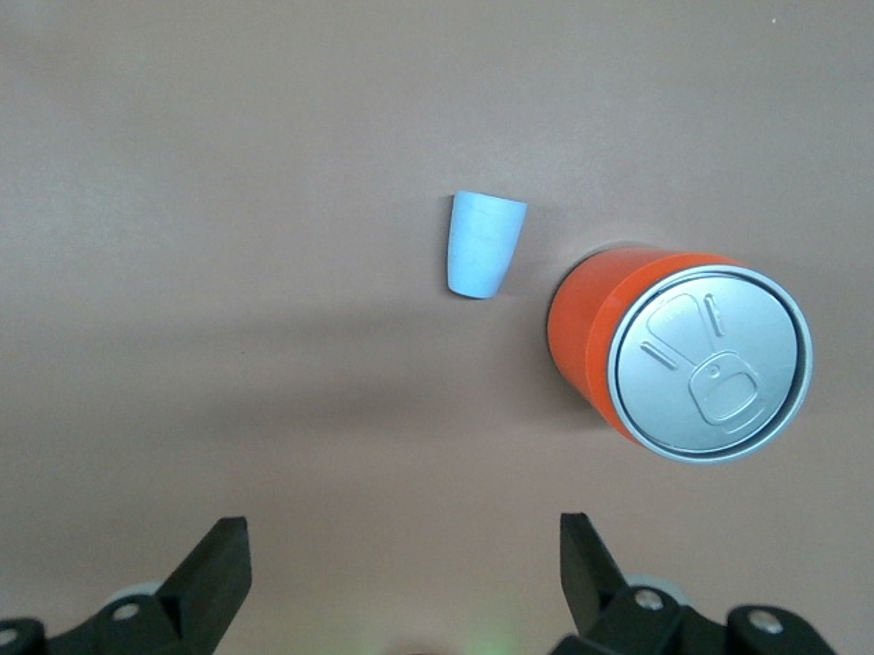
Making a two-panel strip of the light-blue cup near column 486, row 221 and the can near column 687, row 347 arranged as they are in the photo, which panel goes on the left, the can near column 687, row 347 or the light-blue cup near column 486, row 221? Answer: the light-blue cup
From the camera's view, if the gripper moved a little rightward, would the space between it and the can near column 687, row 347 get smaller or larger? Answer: smaller
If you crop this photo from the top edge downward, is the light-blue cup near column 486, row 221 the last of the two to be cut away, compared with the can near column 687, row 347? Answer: no
